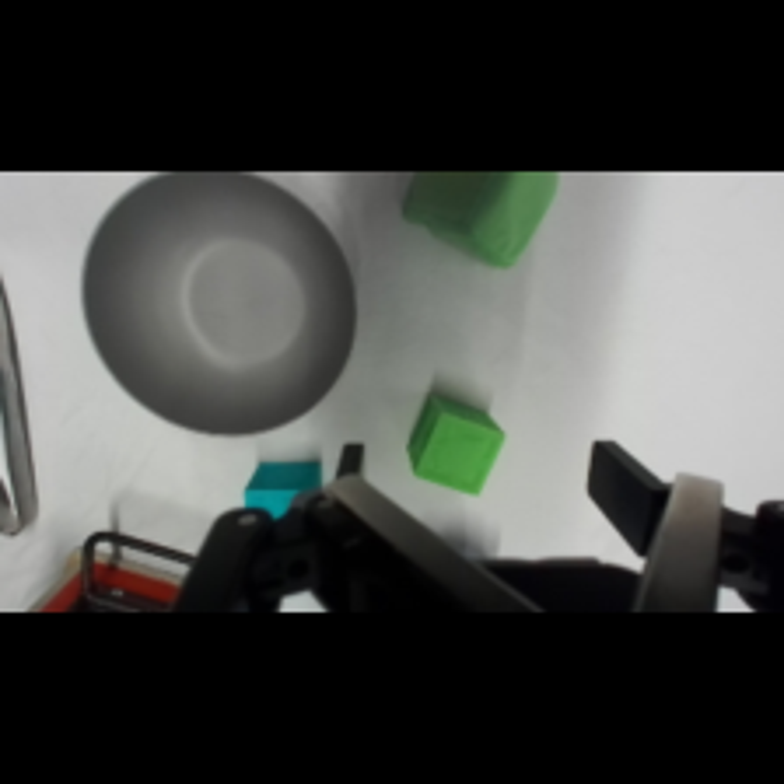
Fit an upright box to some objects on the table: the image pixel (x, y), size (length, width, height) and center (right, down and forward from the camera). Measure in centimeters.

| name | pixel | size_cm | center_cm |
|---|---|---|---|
| green block | [453, 446] | [6.3, 6.3, 5.0] | [5.0, 3.9, 35.4] |
| gray bowl | [222, 302] | [17.2, 17.0, 5.7] | [-11.6, -6.1, 31.3] |

